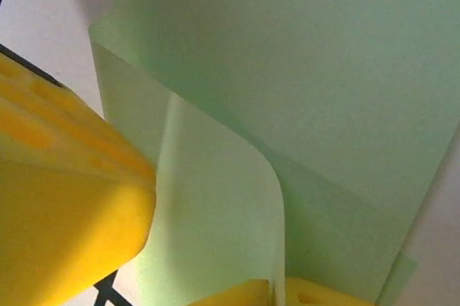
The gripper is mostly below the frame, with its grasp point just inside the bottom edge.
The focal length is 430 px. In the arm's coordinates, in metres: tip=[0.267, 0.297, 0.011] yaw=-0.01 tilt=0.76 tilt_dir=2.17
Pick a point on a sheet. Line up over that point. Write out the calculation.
Sheet: pixel (350, 22)
Where the gripper would land: (277, 298)
Error right in the picture ≈ 0.020 m
Error up in the picture ≈ 0.059 m
Picture right, in the arm's axes = (cos(yaw), sin(yaw)) = (cos(-0.01), sin(-0.01)) = (1.000, -0.010)
Picture up, in the arm's axes = (-sin(yaw), cos(yaw)) = (0.010, 1.000)
Move = error right * picture right + error up * picture up = 0.020 * (1.000, -0.010) + 0.059 * (0.010, 1.000) = (0.021, 0.059) m
Goal = tip + move = (0.267, 0.297) + (0.021, 0.059) = (0.288, 0.356) m
Distance to move = sqrt(0.021^2 + 0.059^2) = 0.063 m
Lined up before moving (within 0.02 m)? 0.063 >= 0.02, so no
